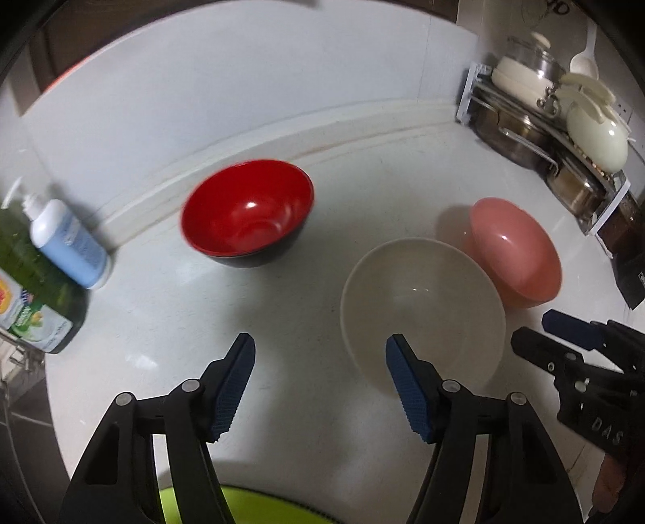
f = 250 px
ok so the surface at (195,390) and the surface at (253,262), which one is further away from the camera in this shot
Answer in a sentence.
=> Out of the surface at (195,390) and the surface at (253,262), the one further from the camera is the surface at (253,262).
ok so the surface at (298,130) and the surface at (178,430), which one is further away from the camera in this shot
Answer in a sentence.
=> Out of the surface at (298,130) and the surface at (178,430), the one further from the camera is the surface at (298,130).
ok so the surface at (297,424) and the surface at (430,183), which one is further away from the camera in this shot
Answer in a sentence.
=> Out of the surface at (297,424) and the surface at (430,183), the one further from the camera is the surface at (430,183).
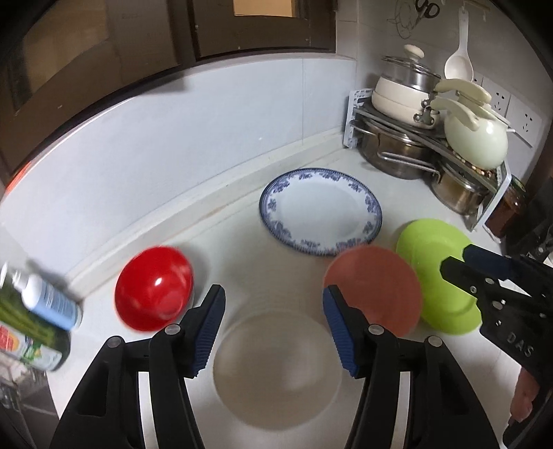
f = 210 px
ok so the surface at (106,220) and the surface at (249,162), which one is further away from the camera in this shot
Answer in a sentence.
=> Out of the surface at (106,220) and the surface at (249,162), the one further from the camera is the surface at (249,162).
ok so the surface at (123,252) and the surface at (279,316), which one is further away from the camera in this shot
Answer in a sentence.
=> Out of the surface at (123,252) and the surface at (279,316), the one further from the camera is the surface at (123,252).
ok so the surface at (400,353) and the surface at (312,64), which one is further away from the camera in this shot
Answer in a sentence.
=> Out of the surface at (400,353) and the surface at (312,64), the one further from the camera is the surface at (312,64).
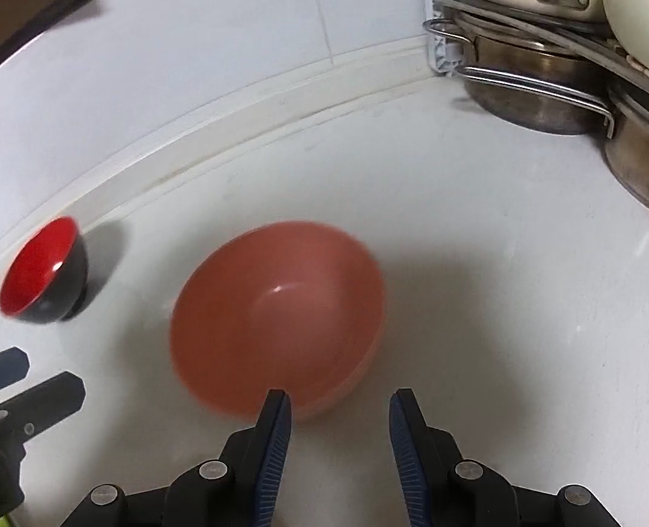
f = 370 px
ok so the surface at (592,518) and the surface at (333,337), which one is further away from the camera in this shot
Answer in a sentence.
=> Out of the surface at (592,518) and the surface at (333,337), the one further from the camera is the surface at (333,337).
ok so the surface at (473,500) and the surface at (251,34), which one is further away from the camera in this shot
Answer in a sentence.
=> Out of the surface at (473,500) and the surface at (251,34), the one further from the camera is the surface at (251,34).
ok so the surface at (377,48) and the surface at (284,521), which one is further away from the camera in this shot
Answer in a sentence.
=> Out of the surface at (377,48) and the surface at (284,521), the one further from the camera is the surface at (377,48).
